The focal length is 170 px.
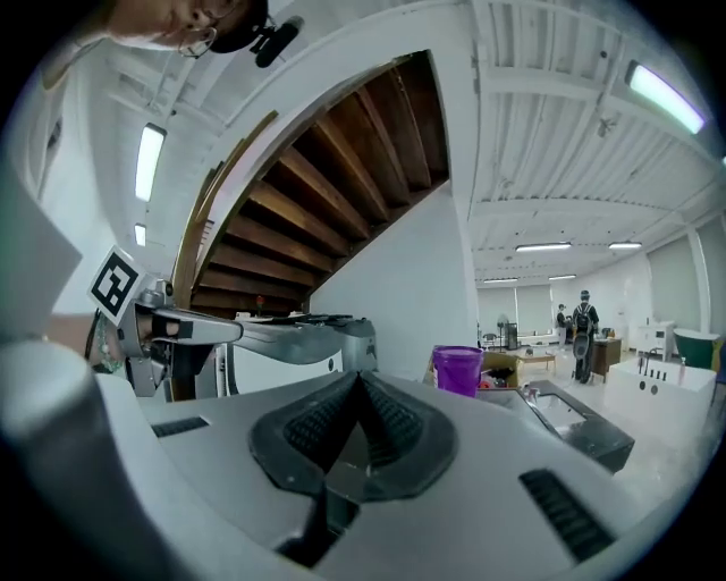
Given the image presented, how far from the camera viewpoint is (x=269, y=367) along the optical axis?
19.35 inches

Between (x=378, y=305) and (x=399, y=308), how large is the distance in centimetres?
22.0

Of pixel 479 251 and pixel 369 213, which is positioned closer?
pixel 369 213

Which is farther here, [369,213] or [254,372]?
[369,213]

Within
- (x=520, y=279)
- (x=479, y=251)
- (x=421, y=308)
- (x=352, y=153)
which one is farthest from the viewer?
(x=520, y=279)

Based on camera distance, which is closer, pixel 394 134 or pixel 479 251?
pixel 394 134

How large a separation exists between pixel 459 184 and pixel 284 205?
1.597 m

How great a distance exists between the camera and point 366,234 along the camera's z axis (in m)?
1.732

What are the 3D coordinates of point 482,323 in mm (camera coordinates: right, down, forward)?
(3951, 1259, 5010)

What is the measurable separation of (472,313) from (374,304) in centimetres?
99.3

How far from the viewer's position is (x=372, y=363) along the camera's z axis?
133.9 cm

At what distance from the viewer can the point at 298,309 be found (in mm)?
2121

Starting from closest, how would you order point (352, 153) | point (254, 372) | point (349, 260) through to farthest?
point (254, 372)
point (352, 153)
point (349, 260)

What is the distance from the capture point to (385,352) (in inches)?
65.09

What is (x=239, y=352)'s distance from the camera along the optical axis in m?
0.504

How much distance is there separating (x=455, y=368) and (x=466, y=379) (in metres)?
0.051

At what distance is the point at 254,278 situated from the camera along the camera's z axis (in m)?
1.493

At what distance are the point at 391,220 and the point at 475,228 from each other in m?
1.877

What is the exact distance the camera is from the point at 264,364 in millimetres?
491

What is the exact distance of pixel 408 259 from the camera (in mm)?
1643

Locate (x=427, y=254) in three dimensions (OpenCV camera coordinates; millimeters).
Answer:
(603, -308, 1588)

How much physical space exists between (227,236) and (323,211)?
754mm

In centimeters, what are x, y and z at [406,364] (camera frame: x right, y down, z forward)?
(41.2, 77.2, 157.2)
